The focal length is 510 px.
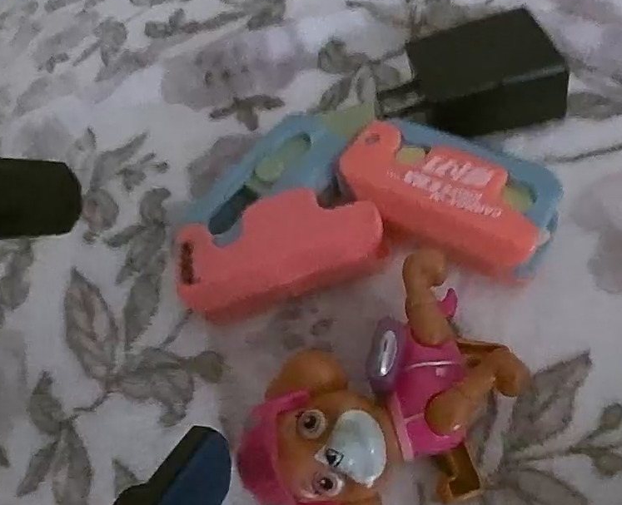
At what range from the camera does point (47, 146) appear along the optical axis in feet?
0.866

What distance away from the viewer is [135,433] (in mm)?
168

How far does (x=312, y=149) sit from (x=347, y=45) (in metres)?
0.078

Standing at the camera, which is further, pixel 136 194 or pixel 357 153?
pixel 136 194

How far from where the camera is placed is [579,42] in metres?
0.180

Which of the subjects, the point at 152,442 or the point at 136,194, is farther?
the point at 136,194

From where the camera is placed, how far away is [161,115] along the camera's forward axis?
245 mm

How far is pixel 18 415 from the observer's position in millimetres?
189

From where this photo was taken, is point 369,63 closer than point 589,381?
No

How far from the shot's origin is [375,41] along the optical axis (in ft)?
0.726

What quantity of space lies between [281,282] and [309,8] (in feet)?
0.561

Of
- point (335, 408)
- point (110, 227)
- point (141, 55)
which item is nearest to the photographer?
point (335, 408)

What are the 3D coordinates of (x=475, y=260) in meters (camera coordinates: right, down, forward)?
(0.048, 0.002, 0.144)

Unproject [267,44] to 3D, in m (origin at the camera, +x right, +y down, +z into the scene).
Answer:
(-0.025, -0.099, 0.233)

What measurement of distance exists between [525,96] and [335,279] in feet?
0.302

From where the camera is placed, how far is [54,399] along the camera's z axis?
0.610 ft

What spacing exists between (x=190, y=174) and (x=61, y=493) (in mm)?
141

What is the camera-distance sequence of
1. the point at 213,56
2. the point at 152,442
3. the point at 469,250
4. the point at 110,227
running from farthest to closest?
the point at 213,56, the point at 110,227, the point at 152,442, the point at 469,250

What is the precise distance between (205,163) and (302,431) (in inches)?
5.33

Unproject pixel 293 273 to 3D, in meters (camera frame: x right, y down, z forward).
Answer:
(-0.005, 0.006, 0.158)

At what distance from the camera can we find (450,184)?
0.492 feet

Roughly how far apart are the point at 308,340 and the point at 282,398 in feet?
0.131

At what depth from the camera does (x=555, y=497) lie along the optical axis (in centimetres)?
11.8
